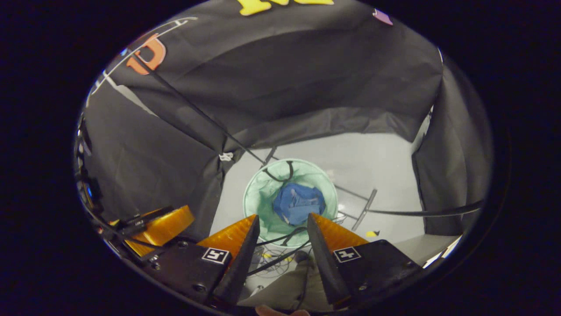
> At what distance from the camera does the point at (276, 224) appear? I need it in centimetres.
65.0 centimetres
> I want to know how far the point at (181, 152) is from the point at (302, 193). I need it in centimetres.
87.1 centimetres
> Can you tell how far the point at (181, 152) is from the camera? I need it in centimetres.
81.5 centimetres
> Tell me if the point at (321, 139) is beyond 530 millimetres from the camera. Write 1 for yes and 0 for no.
1
